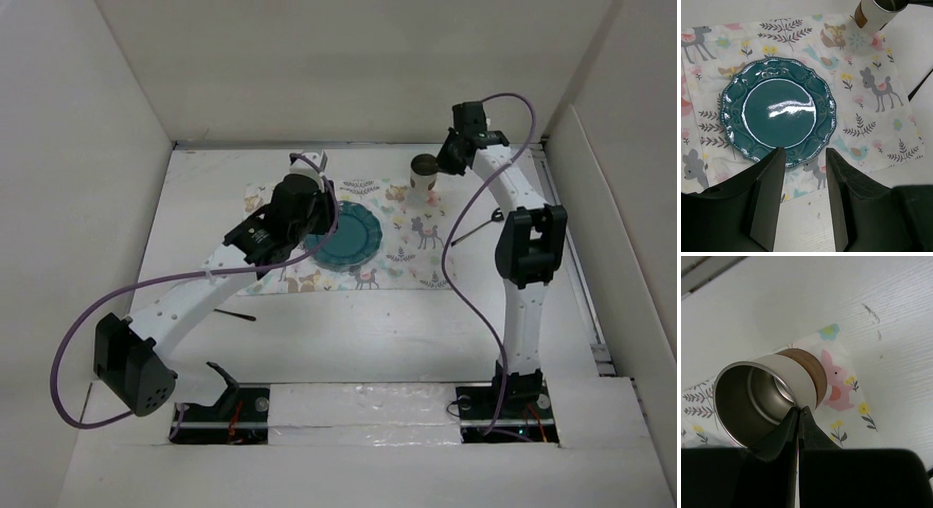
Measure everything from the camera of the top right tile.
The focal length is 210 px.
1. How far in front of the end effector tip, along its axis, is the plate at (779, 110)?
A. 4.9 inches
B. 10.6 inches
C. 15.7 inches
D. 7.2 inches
D
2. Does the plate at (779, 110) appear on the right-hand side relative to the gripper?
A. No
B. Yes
A
